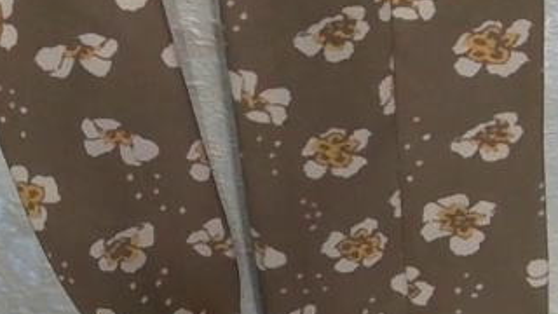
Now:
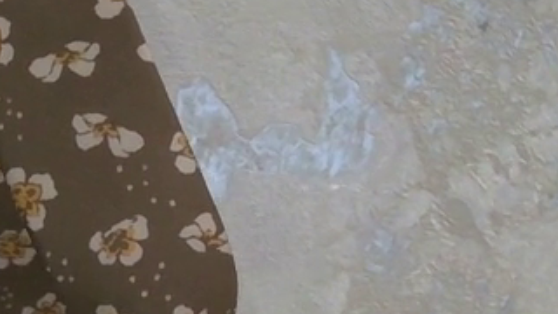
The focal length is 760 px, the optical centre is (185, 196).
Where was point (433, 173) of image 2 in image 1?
out of view
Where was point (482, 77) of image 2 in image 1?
out of view
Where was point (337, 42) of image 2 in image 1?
out of view
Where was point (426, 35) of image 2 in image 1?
out of view
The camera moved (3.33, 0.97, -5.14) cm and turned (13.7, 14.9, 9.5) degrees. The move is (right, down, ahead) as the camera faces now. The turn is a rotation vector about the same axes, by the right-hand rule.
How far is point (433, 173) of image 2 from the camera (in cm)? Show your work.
Match in image 1: out of view, so can't triangulate
Depth by eye: about 21.0 cm
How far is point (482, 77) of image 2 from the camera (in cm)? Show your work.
Match in image 1: out of view, so can't triangulate
Depth by eye: about 20.7 cm
